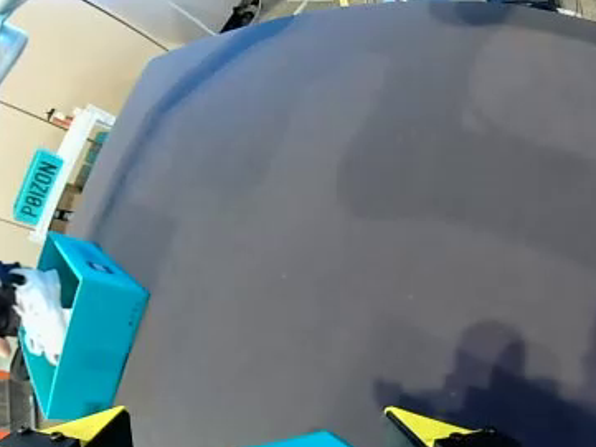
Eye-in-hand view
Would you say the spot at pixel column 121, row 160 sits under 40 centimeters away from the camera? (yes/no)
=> No.
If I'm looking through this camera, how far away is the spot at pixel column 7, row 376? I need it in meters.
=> 2.510 meters.
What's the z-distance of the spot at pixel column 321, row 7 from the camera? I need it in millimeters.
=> 1968 millimeters.
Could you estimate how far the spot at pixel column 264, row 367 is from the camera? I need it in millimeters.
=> 405 millimeters.
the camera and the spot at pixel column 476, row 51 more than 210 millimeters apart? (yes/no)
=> Yes.
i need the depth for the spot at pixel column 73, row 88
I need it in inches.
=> 71.8 inches.
